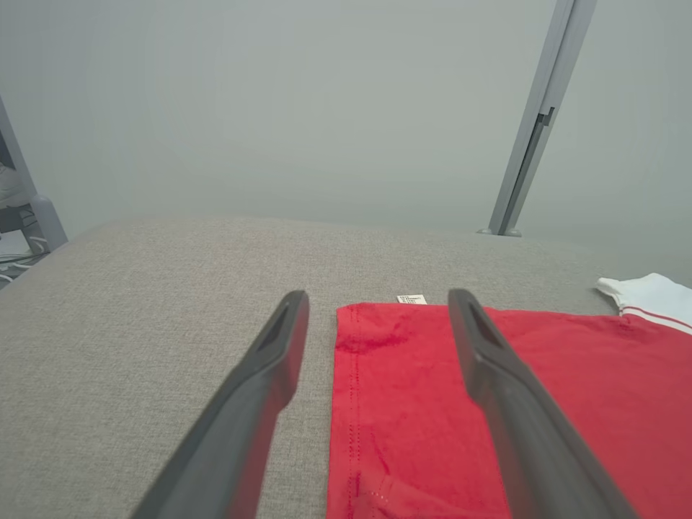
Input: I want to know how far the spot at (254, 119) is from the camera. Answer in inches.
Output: 27.1
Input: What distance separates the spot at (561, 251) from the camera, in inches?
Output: 17.2
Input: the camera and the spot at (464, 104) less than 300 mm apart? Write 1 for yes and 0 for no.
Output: 0
